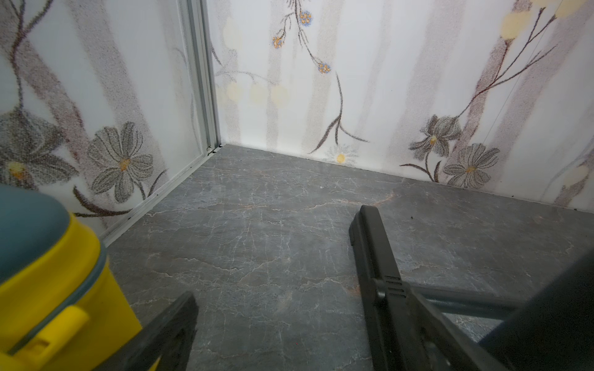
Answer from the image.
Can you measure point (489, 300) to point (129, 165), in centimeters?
48.4 cm

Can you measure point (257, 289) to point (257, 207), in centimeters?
11.7 cm

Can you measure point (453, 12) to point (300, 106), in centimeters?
29.5 cm

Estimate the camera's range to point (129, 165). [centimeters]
31.5 cm

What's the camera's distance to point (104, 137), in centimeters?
27.7 cm

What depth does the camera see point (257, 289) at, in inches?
8.1 in

